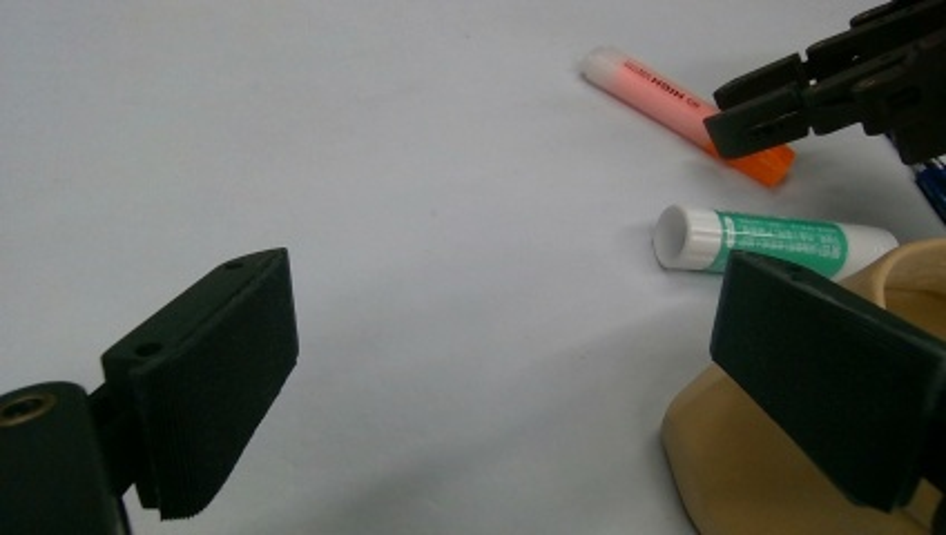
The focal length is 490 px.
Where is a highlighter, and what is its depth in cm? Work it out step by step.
Position in the image: (639, 85)
Edges: (676, 131), (696, 96)
Size in pixels = √((696 - 676)² + (131 - 96)²) = 40 px
Actual size ≈ 2.2 cm
Depth = focal length × actual size / size in pixels = 490 × 2.2 / 40 = 26.9 cm
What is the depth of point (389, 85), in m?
0.23
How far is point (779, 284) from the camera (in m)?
0.08
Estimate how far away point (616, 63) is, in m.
0.26
